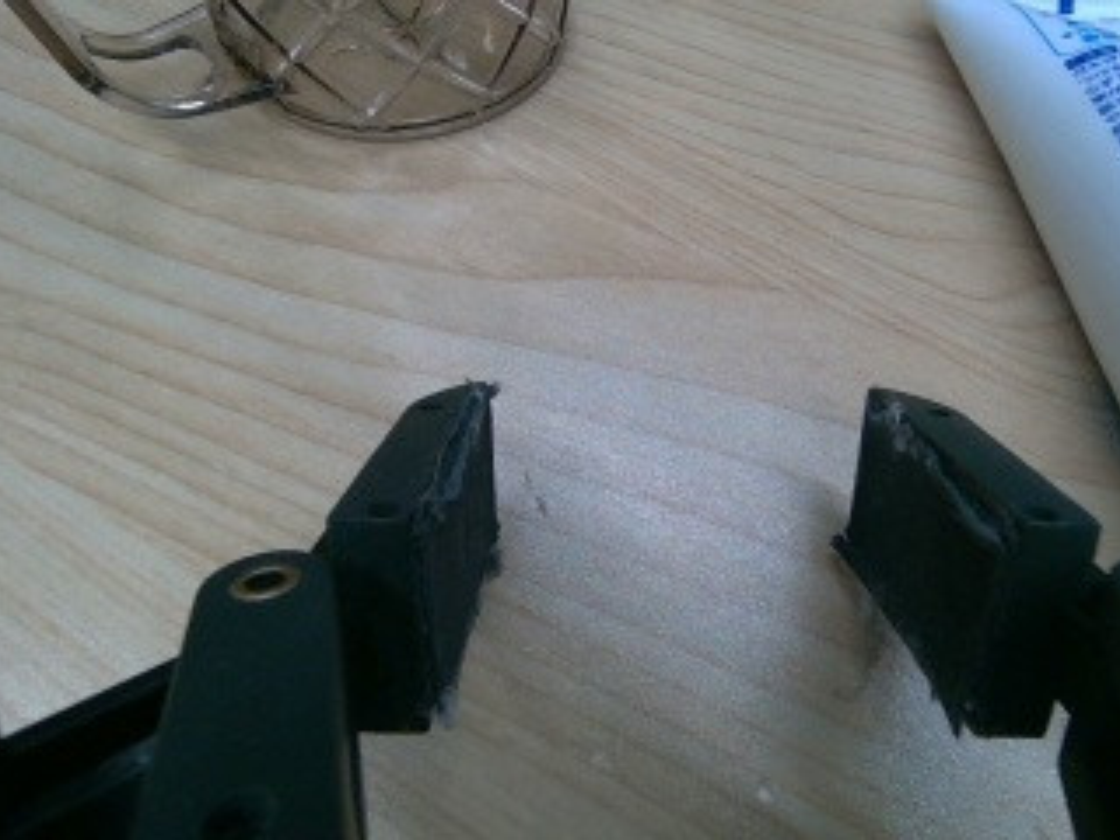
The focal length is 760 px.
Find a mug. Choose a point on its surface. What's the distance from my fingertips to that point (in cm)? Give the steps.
Where the fingertips would meet: pixel (674, 464), depth ≈ 11.2 cm
Mug: pixel (376, 68), depth ≈ 13.5 cm
Ahead = object depth - fingertip depth = 13.5 - 11.2 = 2.3 cm
Right of the fingertips ≈ -5.1 cm
Down from the fingertips ≈ -6.9 cm
Straight-line distance = sqrt(ahead^2 + right^2 + down^2) = sqrt(2.3^2 + (-5.1)^2 + (-6.9)^2) = 8.9 cm
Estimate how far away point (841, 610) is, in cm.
10.3
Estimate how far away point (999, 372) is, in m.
0.122
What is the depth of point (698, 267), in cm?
13.2
